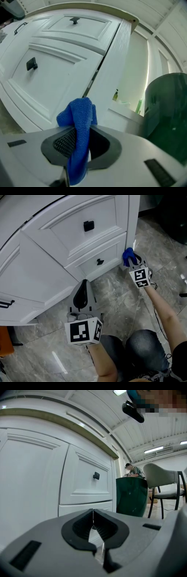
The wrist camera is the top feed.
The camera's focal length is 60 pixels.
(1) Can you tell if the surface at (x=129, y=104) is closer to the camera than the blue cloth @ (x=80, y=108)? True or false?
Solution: False.
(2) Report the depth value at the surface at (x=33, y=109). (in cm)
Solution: ~9.5 centimetres.
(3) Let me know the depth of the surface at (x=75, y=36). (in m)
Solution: ~0.130 metres.
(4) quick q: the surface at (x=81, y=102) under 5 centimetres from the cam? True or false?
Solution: False.
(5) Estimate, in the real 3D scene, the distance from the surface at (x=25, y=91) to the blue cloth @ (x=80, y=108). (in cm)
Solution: ~15.7 centimetres.
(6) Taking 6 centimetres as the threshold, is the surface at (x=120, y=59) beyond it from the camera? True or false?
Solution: True.
